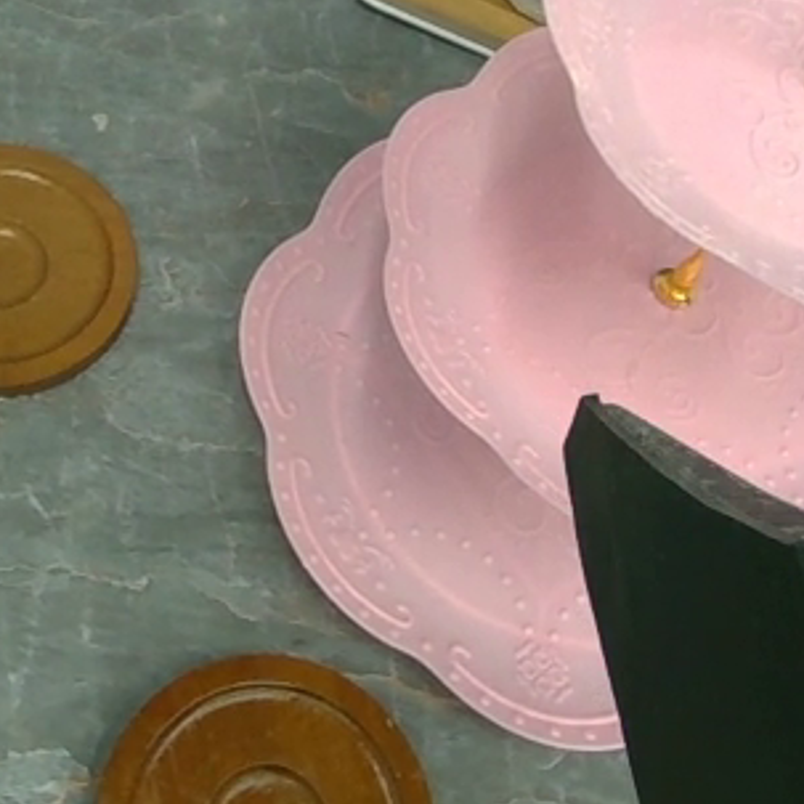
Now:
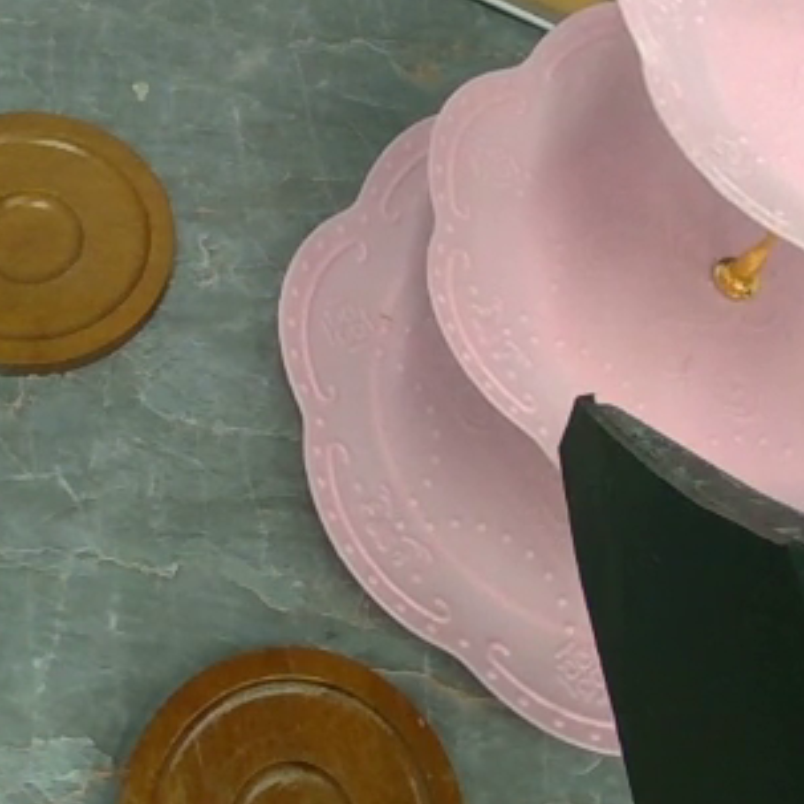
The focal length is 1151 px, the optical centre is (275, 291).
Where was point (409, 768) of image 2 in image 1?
[378, 769]
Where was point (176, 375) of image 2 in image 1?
[141, 394]
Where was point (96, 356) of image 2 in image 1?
[63, 378]
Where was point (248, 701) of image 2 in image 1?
[220, 708]
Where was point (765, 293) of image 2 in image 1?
[702, 301]
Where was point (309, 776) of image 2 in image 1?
[281, 778]
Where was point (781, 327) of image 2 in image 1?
[718, 332]
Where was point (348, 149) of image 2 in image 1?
[303, 175]
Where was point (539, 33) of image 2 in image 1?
[481, 59]
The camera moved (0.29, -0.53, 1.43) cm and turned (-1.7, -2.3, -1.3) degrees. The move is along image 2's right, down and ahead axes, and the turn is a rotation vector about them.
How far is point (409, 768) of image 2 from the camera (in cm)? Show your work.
In image 1: (378, 769)
Lens distortion: small
With the camera's turn undone = (378, 769) rotated by (1.7, 2.3, 1.3) degrees = (413, 734)
Parallax in y = 734 - 768 = -34 px
Pixels from centre = 734 - 291 = 443 px
Depth = (focal length * move down - pixels from centre * move ahead) / parallax = (1151 * (-0.53) - 443 * 1.43) / (-34) = (-610.03 - 633.49) / (-34) = -1243.52 / (-34) = 36.6 cm
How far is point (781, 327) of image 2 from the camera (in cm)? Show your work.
In image 1: (718, 332)
Lens distortion: small
With the camera's turn undone = (718, 332) rotated by (1.7, 2.3, 1.3) degrees = (771, 309)
Parallax in y = 309 - 327 = -18 px
Pixels from centre = 309 - 291 = 18 px
Depth = (focal length * move down - pixels from centre * move ahead) / parallax = (1151 * (-0.53) - 18 * 1.43) / (-18) = (-610.03 - 25.74) / (-18) = -635.77 / (-18) = 35.3 cm
